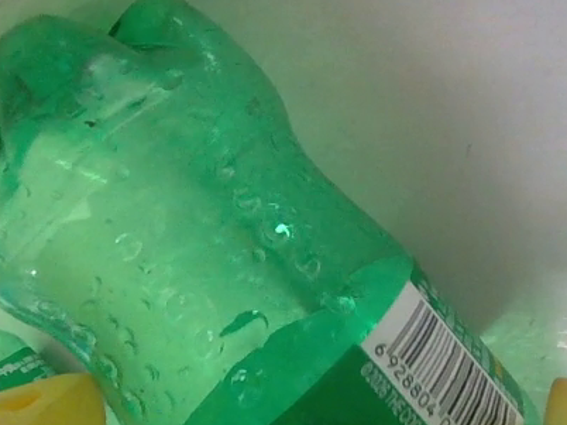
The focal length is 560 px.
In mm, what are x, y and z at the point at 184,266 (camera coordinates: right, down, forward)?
(-14, 8, 81)

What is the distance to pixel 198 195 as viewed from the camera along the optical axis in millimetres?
84

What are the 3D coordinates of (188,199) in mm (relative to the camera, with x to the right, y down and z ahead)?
(-14, -2, 83)

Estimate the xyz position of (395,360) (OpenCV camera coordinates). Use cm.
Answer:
(1.6, 2.1, 8.0)

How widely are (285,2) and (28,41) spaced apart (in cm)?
5.1

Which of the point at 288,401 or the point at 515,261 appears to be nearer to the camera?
the point at 288,401

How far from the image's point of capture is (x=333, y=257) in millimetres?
84

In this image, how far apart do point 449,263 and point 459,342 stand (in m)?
0.03

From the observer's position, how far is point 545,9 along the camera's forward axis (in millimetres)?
92

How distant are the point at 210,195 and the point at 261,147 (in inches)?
0.49

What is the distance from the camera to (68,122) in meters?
0.08

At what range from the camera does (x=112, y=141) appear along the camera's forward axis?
84 mm

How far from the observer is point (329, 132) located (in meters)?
0.12

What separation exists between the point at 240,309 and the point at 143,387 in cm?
1.9

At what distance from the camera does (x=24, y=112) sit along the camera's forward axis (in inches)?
3.34

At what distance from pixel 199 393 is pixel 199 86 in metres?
0.05

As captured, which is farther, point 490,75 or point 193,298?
point 490,75

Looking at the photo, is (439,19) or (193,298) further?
(439,19)

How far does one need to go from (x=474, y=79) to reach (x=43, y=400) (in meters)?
0.09

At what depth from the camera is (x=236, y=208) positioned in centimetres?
8.4

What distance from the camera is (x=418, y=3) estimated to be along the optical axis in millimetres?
101
